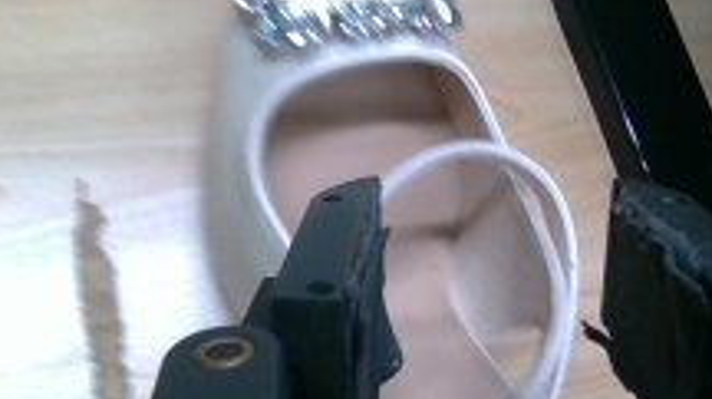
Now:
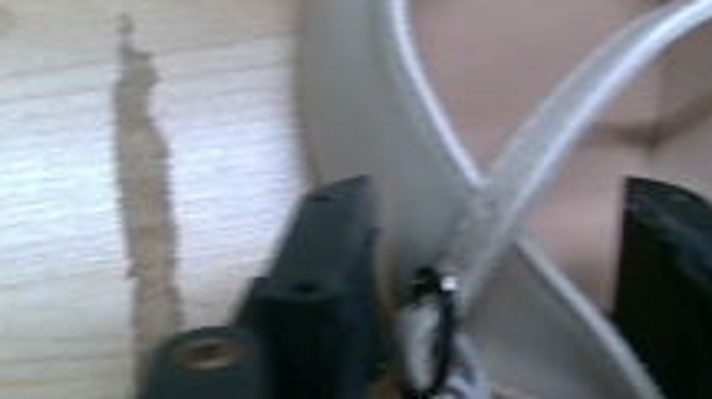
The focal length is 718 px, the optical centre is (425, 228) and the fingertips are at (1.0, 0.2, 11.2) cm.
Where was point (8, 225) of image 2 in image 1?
[3, 332]
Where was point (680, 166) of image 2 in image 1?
[470, 248]
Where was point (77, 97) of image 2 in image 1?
[49, 239]
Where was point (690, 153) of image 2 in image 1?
[474, 239]
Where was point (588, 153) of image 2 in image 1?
[415, 246]
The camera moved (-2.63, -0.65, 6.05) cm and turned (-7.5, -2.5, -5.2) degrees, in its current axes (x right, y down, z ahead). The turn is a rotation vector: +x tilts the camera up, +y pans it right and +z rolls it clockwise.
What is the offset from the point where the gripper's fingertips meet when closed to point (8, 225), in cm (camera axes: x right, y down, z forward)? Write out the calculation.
In image 1: (3, 332)
Lens distortion: small
With the camera's turn undone = (3, 332) rotated by (7.5, 2.5, 5.2) degrees = (44, 200)
Parallax in x = 44 - 8 = 36 px
Pixels from centre = 44 - 425 = -381 px
Depth = (focal length * move right - pixels from centre * move ahead) / parallax = (718 * (-2.63) - (-381) * 6.05) / 36 = (-1888.34 - (-2305.05)) / 36 = 416.71 / 36 = 11.6 cm
Right of the camera = (x - centre x) * depth / focal length = (8 - 425) * 11.6 / 718 = -6.7 cm
Down from the camera = (y - centre y) * depth / focal length = (225 - 228) * 11.6 / 718 = 0.0 cm
From the fingertips = (right, down, depth) - fingertips = (-6.7, 0.0, 11.6) - (1.0, 0.2, 11.2) = (-7.7, -0.2, 0.4) cm
Would closing now pinch that exact spot? no
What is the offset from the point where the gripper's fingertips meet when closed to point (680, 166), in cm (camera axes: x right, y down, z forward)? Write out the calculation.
In image 1: (470, 248)
Lens distortion: small
With the camera's turn undone = (470, 248) rotated by (7.5, 2.5, 5.2) degrees = (504, 159)
Parallax in x = 504 - 680 = -176 px
Pixels from centre = 504 - 425 = 79 px
Depth = (focal length * move right - pixels from centre * move ahead) / parallax = (718 * (-2.63) - 79 * 6.05) / (-176) = (-1888.34 - 477.95) / (-176) = -2366.29 / (-176) = 13.4 cm
Right of the camera = (x - centre x) * depth / focal length = (680 - 425) * 13.4 / 718 = 4.8 cm
Down from the camera = (y - centre y) * depth / focal length = (166 - 228) * 13.4 / 718 = -1.2 cm
From the fingertips = (right, down, depth) - fingertips = (4.8, -1.2, 13.4) - (1.0, 0.2, 11.2) = (3.8, -1.4, 2.2) cm
Would closing now pinch that exact spot? no
